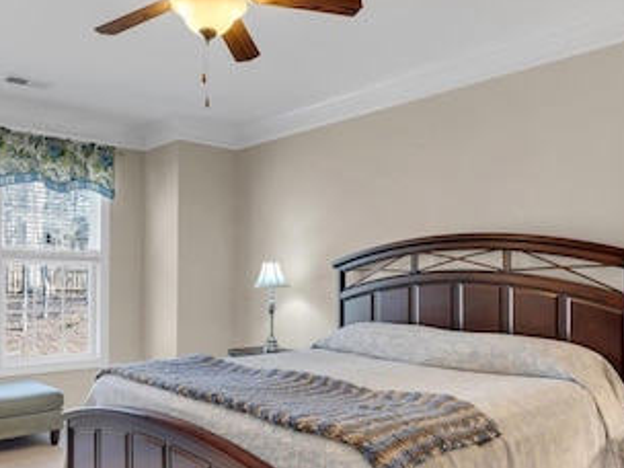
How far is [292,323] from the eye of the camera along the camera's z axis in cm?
504

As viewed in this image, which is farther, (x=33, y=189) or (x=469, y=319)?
(x=33, y=189)

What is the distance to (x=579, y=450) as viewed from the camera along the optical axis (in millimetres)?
2660

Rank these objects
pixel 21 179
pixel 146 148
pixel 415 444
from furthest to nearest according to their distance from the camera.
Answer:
pixel 146 148 → pixel 21 179 → pixel 415 444

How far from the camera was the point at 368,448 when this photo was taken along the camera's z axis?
1.80m

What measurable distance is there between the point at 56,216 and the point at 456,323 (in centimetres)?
340

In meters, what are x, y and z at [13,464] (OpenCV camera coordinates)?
(-2.05, 1.58, 3.85)

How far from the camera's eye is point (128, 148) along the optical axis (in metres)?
5.48

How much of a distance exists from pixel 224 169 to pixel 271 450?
3.90 m

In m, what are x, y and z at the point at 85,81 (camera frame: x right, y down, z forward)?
(-1.61, -1.07, 4.24)

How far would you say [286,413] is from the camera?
6.87ft

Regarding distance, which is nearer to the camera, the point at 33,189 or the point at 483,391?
the point at 483,391

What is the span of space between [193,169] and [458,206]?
2.39m

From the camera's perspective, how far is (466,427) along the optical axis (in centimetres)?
214

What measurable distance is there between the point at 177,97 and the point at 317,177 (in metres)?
1.25

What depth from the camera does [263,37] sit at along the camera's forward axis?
11.9 ft

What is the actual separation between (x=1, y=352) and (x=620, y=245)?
438cm

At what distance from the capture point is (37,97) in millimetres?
4578

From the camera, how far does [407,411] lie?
7.20ft

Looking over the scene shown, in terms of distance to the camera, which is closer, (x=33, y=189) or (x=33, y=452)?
(x=33, y=452)

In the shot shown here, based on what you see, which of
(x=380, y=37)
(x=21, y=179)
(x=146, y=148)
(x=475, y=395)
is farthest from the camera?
(x=146, y=148)

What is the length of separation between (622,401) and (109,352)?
399 centimetres

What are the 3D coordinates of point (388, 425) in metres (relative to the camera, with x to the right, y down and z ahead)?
(0.24, 0.63, 1.98)
